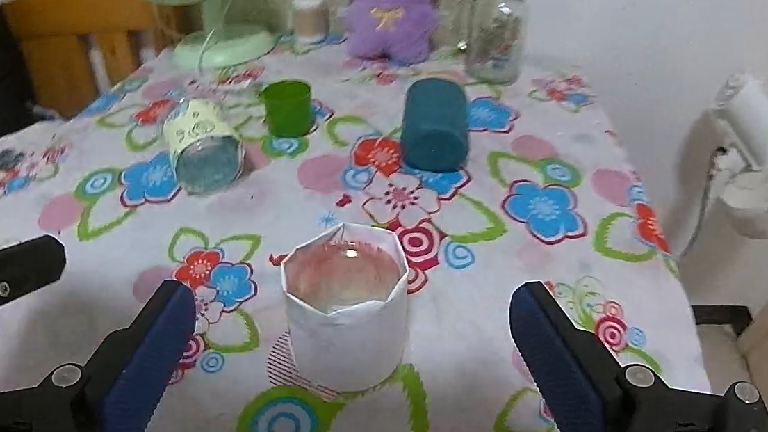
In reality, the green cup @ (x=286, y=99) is 1.9 inches wide.
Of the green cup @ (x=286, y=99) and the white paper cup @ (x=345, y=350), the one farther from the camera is the green cup.
